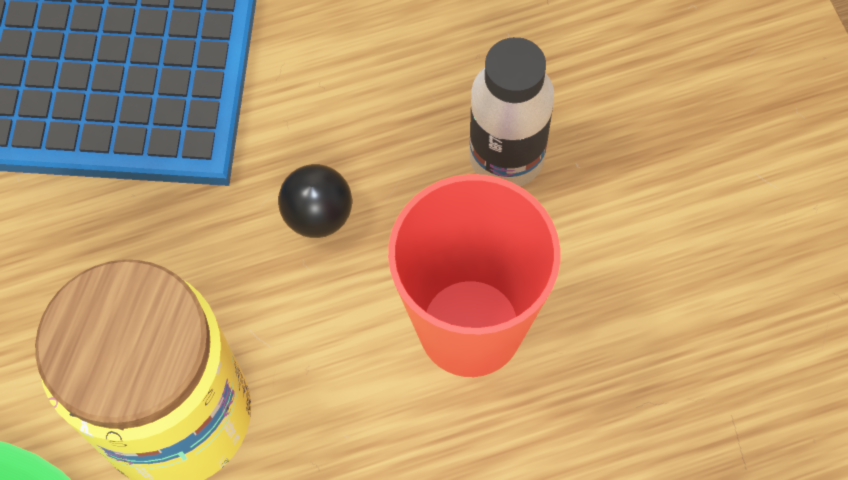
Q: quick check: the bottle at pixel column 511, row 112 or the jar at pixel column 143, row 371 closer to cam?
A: the jar
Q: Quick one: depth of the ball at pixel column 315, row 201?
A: 69.4 centimeters
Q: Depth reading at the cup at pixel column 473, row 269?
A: 69.9 centimeters
